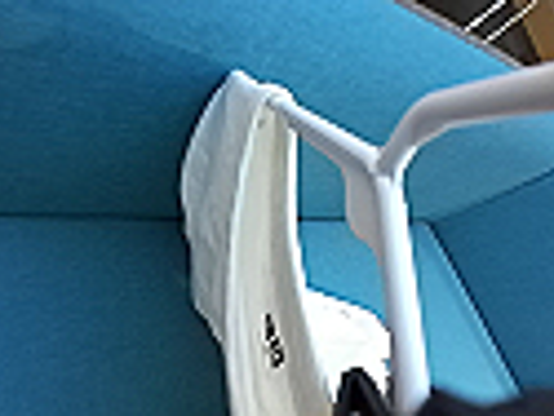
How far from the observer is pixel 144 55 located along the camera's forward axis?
26.3cm

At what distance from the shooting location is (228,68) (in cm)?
28.9

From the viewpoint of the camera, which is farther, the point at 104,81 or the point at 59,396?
the point at 59,396

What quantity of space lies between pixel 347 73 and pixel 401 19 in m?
0.055

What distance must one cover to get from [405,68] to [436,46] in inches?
1.20

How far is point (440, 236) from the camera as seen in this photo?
2.715ft

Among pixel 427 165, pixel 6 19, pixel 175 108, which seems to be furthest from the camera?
pixel 427 165

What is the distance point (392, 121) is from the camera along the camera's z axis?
16.15 inches

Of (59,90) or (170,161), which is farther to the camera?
(170,161)

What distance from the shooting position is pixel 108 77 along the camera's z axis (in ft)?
0.893

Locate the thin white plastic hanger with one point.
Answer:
(392, 210)

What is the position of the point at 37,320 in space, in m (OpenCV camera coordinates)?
(-0.232, 0.110, 0.396)

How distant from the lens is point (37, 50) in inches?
9.64

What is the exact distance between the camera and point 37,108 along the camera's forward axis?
0.283m

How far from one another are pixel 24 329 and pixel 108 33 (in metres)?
0.299

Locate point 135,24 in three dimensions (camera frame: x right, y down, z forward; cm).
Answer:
(-8.4, -10.9, 24.3)

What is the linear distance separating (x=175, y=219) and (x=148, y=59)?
0.255m

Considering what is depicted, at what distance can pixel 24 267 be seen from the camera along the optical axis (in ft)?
1.324
